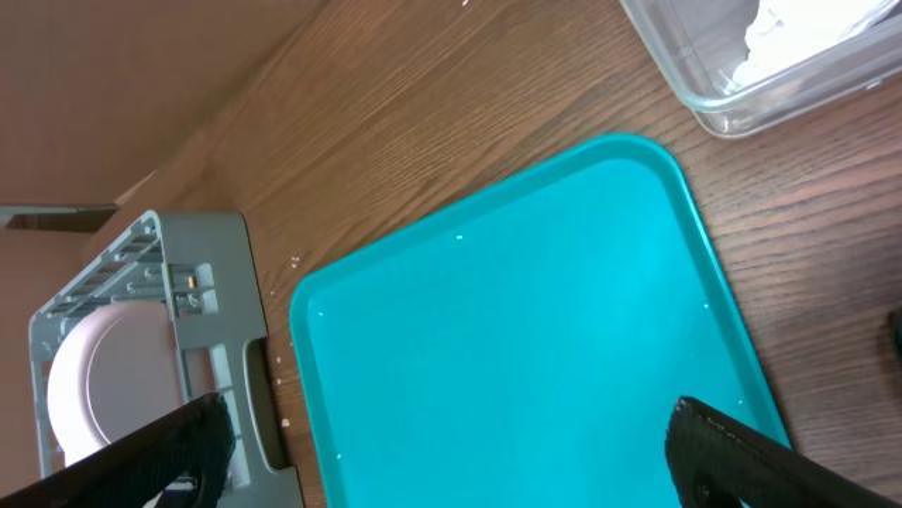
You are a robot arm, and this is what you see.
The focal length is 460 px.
up-down alignment to the white tissue, tool frame: up: 80 mm
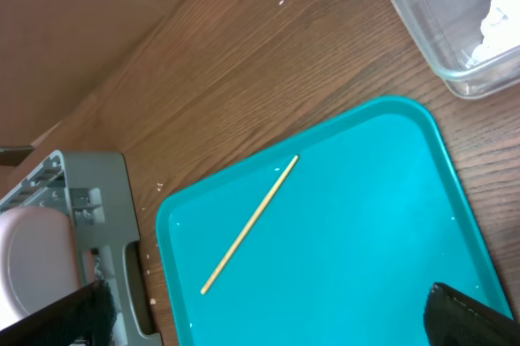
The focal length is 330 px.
up-down alignment to the white tissue, tool frame: up: 80 mm
